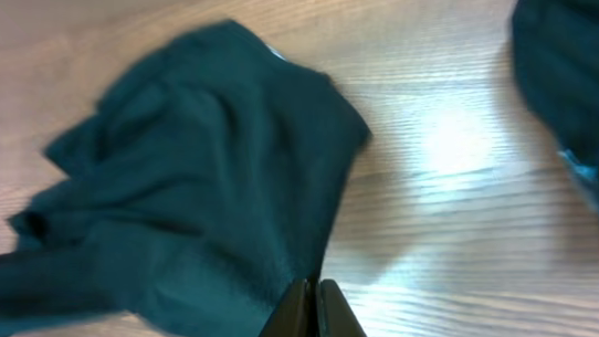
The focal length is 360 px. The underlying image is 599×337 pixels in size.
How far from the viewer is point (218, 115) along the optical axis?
445 millimetres

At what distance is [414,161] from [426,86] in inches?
3.14

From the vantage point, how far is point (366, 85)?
395 millimetres

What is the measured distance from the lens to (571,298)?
12.20 inches

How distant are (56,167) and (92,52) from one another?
189mm

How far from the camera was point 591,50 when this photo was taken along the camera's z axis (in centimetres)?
21.2

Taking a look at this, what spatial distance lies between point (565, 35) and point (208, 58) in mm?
389

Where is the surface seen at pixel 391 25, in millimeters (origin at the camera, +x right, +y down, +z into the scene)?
(101, -157, 388)

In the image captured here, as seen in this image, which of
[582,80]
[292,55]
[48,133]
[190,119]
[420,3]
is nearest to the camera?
[582,80]

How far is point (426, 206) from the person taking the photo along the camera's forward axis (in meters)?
0.36

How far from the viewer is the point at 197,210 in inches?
17.78

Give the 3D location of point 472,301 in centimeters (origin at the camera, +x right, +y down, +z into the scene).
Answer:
(16.8, 12.9, 34.1)

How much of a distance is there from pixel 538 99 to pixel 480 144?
0.10 m

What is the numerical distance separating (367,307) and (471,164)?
0.603 ft

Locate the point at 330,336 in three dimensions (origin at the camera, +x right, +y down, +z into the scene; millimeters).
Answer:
(6, 29, 62)

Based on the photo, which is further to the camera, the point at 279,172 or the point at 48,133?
the point at 48,133

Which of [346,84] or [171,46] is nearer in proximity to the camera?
[346,84]

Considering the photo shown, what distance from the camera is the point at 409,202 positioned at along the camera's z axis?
36.9cm

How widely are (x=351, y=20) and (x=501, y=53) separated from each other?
16.2 centimetres

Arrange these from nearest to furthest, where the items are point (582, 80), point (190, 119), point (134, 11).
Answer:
point (582, 80) → point (190, 119) → point (134, 11)

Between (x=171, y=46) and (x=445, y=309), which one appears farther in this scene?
(x=171, y=46)

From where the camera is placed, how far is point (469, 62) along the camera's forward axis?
355 millimetres

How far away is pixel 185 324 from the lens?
0.45 metres
